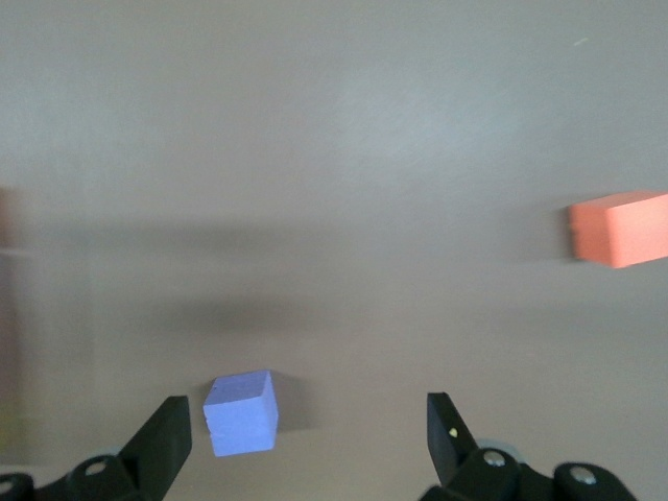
### nearer the camera? the point at <220, 414> or the point at <142, 484>
The point at <142, 484> is nearer the lens.

### I need the actual distance from the point at <43, 62> to the point at <17, 398>, not the on-screen one. Report lengths in centimeters. No need to be exact.
36 cm or so.

### Checking: how far is the point at <614, 285> from my camera right now, in centimeters? No need to be exact.
It's 44 cm away.

### is the camera less than 60 cm away from the point at <17, 398>
Return a boolean.
True

### What's the range from the camera to the point at <43, 62>, in centimeters? No need to be exact.
Around 38 cm.

### Guess how far the point at <399, 186> is from the lens. Report lengths in centimeters. No need to be exact.
Around 41 cm.

